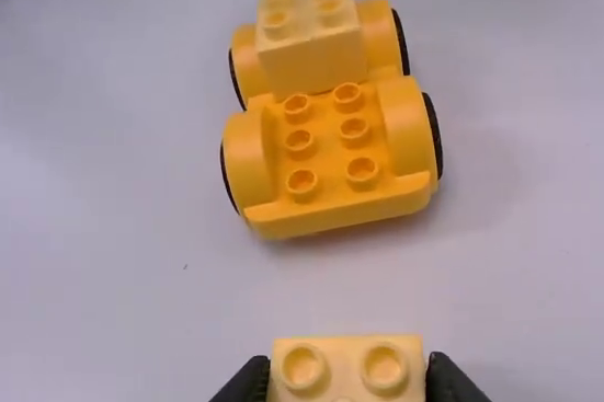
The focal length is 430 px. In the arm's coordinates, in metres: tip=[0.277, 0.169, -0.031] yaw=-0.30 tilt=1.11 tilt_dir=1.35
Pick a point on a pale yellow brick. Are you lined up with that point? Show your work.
Pale yellow brick: at (311, 46)
Where the gripper would land, going straight down: (348, 378)
Gap right in the image ≈ -0.005 m
Gap up in the image ≈ 0.087 m
Image right, in the arm's axes = (cos(yaw), sin(yaw)) = (cos(-0.30), sin(-0.30)) = (0.955, -0.296)
Image up, in the arm's axes = (-sin(yaw), cos(yaw)) = (0.296, 0.955)
Move = gap right × image right + gap up × image up = -0.005 × (0.955, -0.296) + 0.087 × (0.296, 0.955) = (0.021, 0.085) m
Target = tip + move = (0.277, 0.169) + (0.021, 0.085) = (0.298, 0.254) m
Distance to move = √(0.021² + 0.085²) = 0.088 m
Lined up (within 0.02 m)? 0.088 ≥ 0.02, so no
